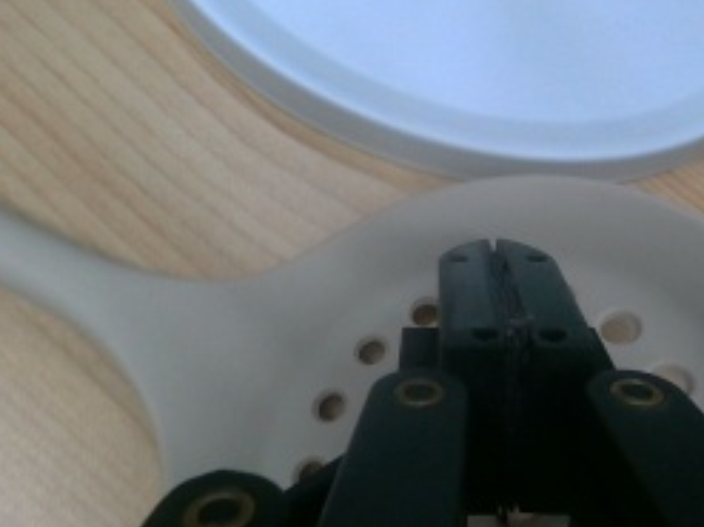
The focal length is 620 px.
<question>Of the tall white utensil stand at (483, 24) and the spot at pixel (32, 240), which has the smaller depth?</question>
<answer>The spot at pixel (32, 240)</answer>
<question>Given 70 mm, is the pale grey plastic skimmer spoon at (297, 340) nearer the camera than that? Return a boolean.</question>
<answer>False</answer>
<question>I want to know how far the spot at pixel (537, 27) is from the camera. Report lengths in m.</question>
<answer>Approx. 0.165 m</answer>
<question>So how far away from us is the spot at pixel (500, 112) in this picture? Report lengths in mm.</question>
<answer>Approx. 152 mm</answer>
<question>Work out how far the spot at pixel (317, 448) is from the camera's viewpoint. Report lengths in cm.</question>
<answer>Approx. 10.3 cm</answer>
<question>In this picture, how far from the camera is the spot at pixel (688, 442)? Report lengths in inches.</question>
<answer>Approx. 2.3 in</answer>
